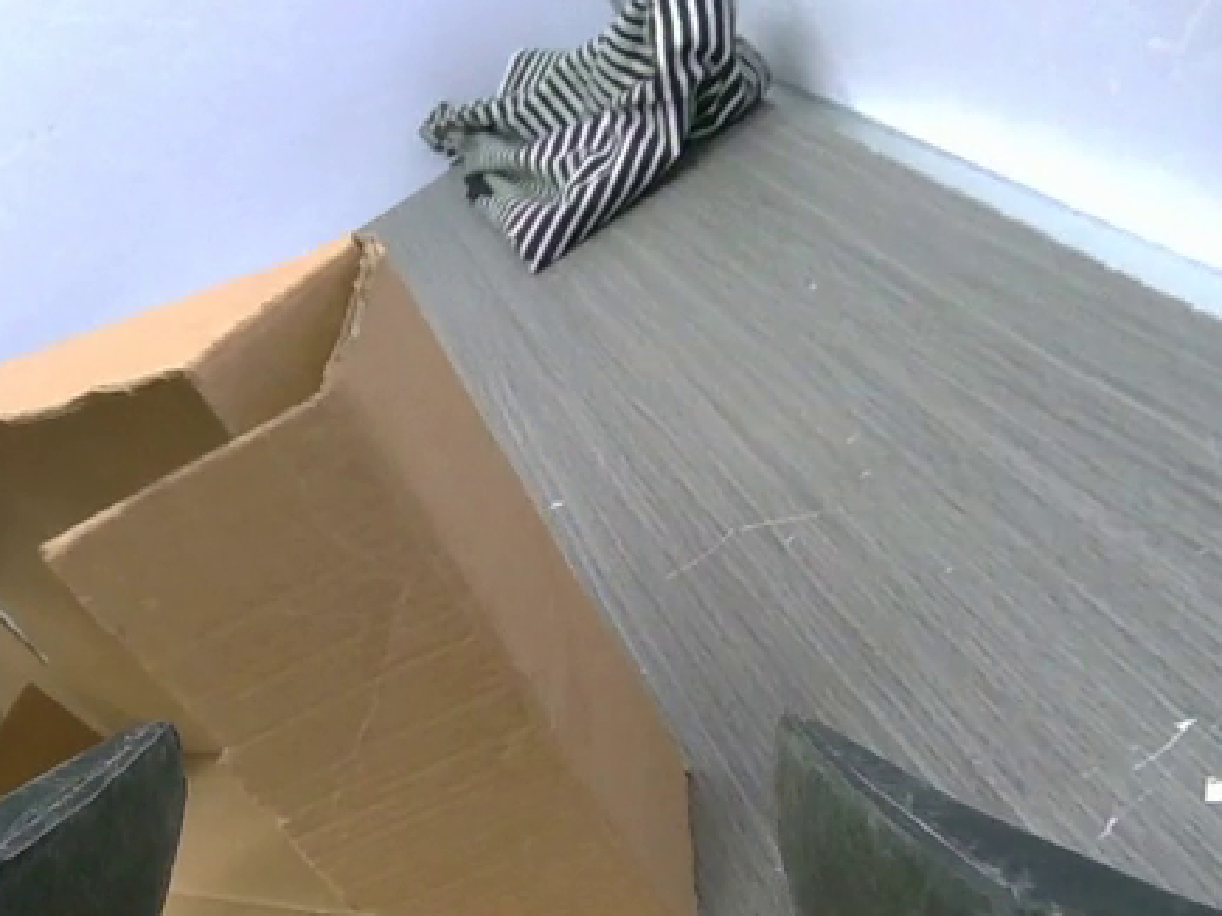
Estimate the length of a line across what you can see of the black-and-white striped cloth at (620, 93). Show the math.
Actual size ~ 19.9 cm
Endpoints: (472, 200), (734, 11)
Apparent size = sqrt((734 - 472)**2 + (200 - 11)**2) = 323 px
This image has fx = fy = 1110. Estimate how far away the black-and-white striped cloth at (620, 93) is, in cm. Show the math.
Distance from the camera = focal length * actual size / apparent size = 1110 * 19.9 / 323 = 68.4 cm
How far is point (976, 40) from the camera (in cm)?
44.0
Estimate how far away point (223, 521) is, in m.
0.197
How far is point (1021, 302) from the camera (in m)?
0.398
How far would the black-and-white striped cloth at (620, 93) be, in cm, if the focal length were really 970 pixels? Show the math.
Distance from the camera = focal length * actual size / apparent size = 970 * 19.9 / 323 = 59.8 cm
